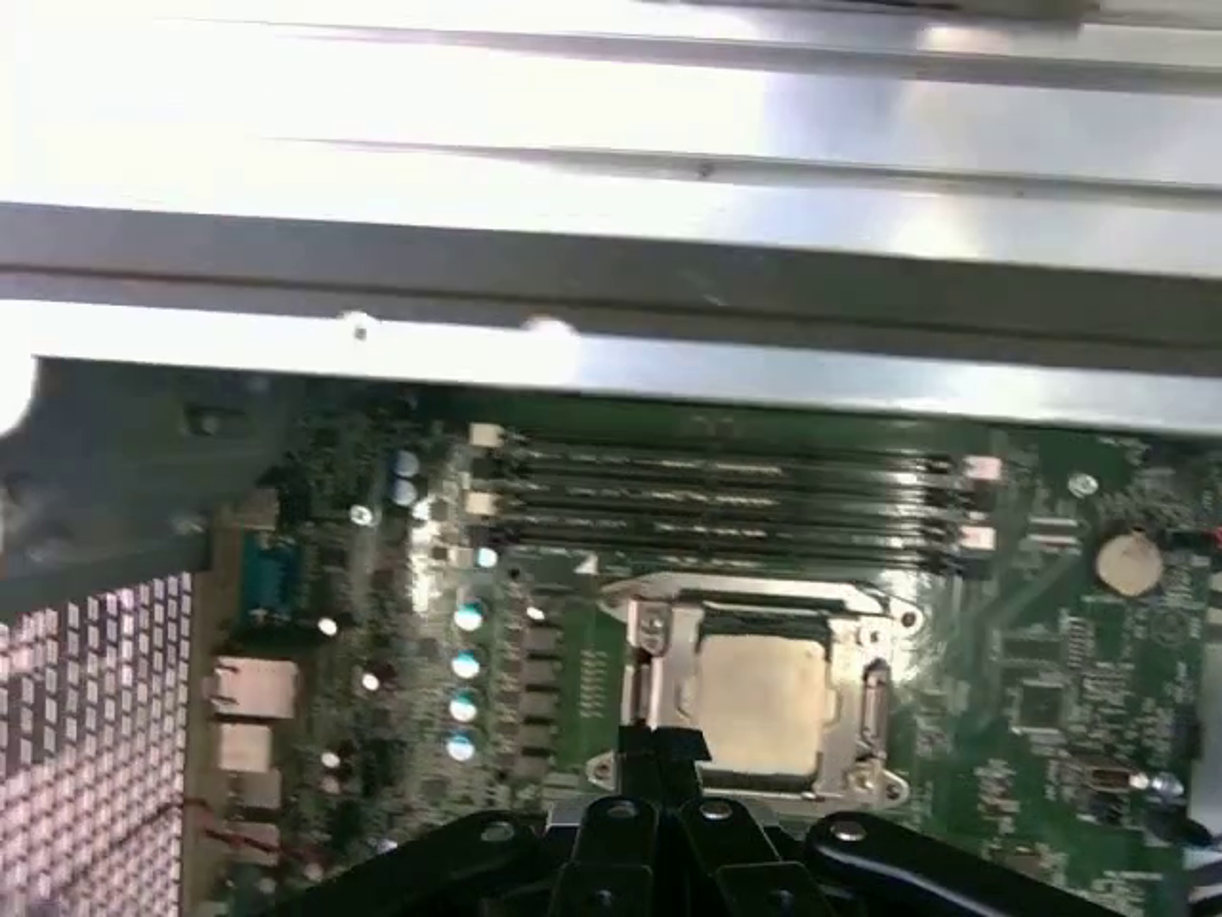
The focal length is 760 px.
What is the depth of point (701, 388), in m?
0.09
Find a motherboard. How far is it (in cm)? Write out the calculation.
Pixel: (930, 625)
Opposite edges: (236, 631), (1198, 686)
Size in the image = √((1198 - 236)² + (686 - 631)²) = 964 px
True size ≈ 30.9 cm
Depth = focal length × true size / size in the image = 760 × 30.9 / 964 = 24.4 cm
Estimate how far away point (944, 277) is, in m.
0.09
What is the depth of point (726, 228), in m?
0.27
